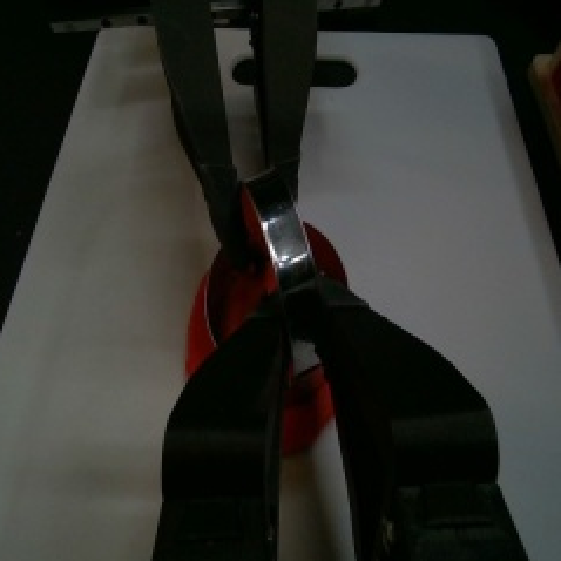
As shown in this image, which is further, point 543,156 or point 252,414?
point 543,156

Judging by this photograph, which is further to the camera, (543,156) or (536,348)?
(543,156)

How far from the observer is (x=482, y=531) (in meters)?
0.066

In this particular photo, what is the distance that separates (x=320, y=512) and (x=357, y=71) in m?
0.183

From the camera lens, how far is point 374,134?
0.203 meters

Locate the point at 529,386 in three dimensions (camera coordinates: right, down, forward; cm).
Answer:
(10.8, 3.4, 15.9)

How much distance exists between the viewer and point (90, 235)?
7.05 inches

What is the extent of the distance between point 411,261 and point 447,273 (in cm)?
1.7

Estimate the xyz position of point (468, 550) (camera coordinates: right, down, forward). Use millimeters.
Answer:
(33, 35, 64)

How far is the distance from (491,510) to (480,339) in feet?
0.361

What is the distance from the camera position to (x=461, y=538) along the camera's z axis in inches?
2.56

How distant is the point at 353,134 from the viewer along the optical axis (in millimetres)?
204

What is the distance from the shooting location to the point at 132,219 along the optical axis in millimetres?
183

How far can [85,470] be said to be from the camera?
0.145 meters

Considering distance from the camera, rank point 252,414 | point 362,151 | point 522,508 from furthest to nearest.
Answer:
point 362,151 → point 522,508 → point 252,414

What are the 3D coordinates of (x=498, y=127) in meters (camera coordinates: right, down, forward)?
(0.124, -0.065, 0.207)

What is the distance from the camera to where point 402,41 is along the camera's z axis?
230 mm

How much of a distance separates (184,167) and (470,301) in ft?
0.497

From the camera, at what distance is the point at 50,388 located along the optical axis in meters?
0.155

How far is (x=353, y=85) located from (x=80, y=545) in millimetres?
215

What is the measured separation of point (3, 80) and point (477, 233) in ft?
0.898

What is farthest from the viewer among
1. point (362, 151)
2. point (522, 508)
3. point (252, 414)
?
point (362, 151)
